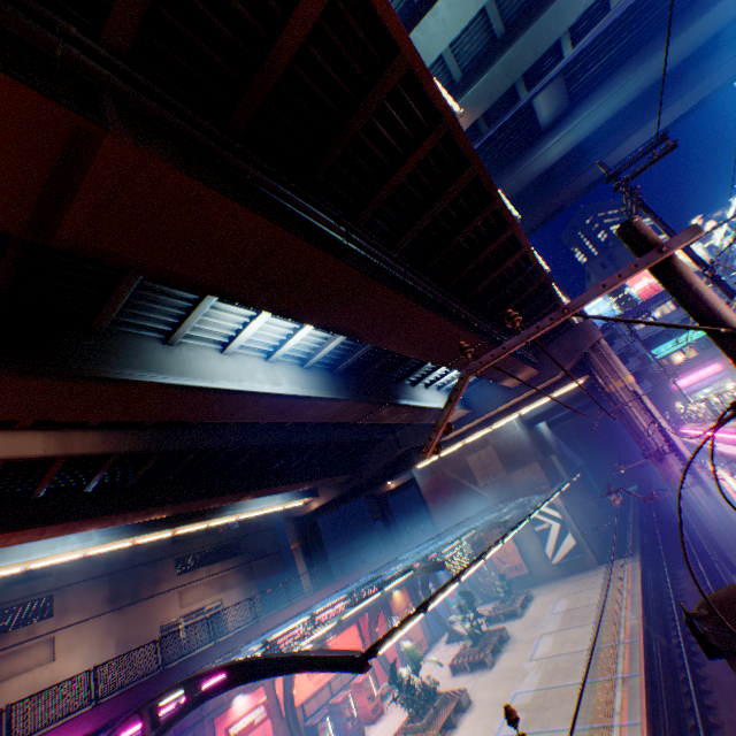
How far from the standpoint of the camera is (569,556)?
99.5 ft

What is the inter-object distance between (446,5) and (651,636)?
108ft

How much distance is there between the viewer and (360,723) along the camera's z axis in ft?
64.5

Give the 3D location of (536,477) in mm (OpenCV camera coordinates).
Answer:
(15222, 9923, 33250)

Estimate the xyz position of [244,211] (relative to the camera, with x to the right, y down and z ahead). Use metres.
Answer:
(-2.05, -2.61, 6.12)

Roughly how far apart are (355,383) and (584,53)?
29.7m

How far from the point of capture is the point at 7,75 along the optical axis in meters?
3.77

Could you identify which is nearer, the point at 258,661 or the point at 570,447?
the point at 258,661

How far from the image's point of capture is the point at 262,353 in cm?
1293

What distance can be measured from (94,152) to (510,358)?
18.6 meters

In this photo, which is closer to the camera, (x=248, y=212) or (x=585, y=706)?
(x=248, y=212)

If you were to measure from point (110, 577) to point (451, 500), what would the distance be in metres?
32.1

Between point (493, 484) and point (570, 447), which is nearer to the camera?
point (493, 484)

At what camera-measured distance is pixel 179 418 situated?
11375mm

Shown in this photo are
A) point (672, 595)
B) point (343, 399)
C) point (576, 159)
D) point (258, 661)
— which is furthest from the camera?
point (576, 159)

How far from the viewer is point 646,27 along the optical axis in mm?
26172

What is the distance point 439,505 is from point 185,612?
26811mm

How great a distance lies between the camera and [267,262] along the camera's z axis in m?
7.29

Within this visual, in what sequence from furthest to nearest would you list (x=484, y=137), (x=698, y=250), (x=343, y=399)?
(x=698, y=250)
(x=484, y=137)
(x=343, y=399)

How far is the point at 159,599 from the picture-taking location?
34.4m

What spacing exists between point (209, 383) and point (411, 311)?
6248 millimetres

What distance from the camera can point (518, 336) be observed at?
11.3 ft

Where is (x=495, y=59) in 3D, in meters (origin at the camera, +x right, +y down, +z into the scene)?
(7.45, -18.11, 21.58)
